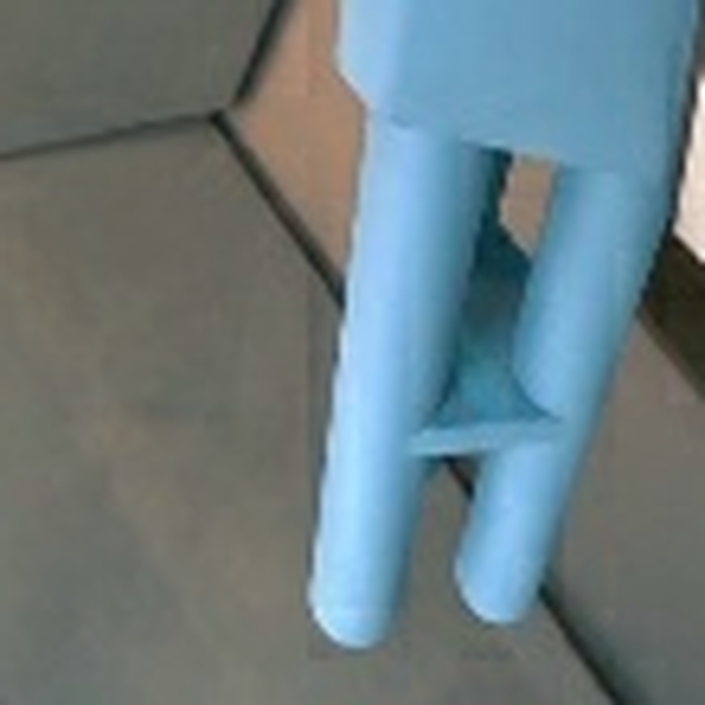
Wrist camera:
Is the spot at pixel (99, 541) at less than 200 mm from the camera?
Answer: No
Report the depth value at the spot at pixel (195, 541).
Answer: About 481 mm
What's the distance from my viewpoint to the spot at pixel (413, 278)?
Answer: About 158 mm
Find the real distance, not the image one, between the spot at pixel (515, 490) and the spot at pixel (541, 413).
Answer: About 18 mm
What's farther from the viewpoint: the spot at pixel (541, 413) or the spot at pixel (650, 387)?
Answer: The spot at pixel (650, 387)
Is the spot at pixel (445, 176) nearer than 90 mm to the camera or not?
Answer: No
